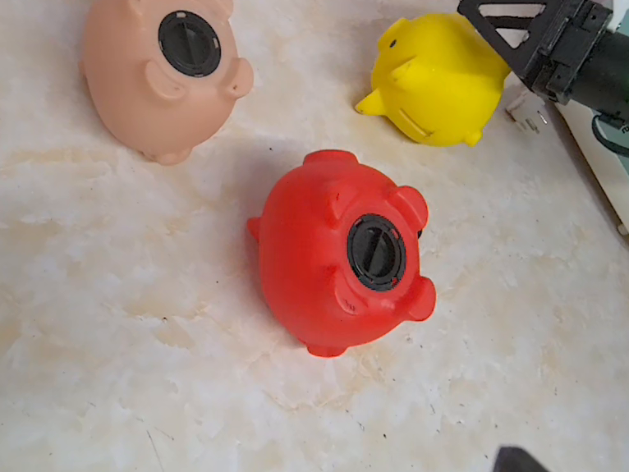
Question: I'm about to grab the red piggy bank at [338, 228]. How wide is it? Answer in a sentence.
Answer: To grasp the red piggy bank at [338, 228], the gripper must open about 11.4 cm.

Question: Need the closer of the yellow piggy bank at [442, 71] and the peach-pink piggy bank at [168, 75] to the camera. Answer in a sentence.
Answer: Between the yellow piggy bank at [442, 71] and the peach-pink piggy bank at [168, 75], the lens is nearest to the peach-pink piggy bank.

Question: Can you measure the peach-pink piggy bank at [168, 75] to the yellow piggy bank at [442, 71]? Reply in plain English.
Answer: Straight-line distance, the peach-pink piggy bank at [168, 75] to the yellow piggy bank at [442, 71]: 24.1 cm.

